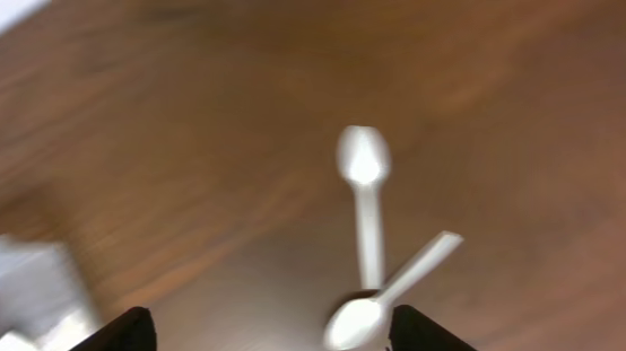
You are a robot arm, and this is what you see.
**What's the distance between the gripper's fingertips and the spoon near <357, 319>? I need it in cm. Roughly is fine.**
31 centimeters

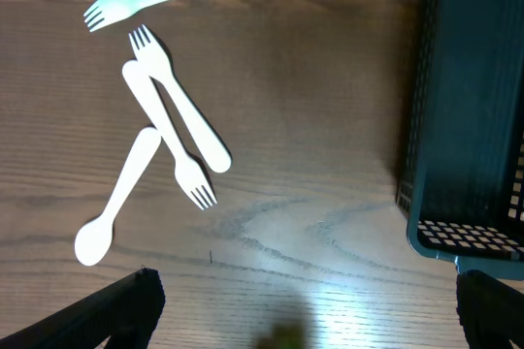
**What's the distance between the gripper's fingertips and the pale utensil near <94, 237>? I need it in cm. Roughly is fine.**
32 centimeters

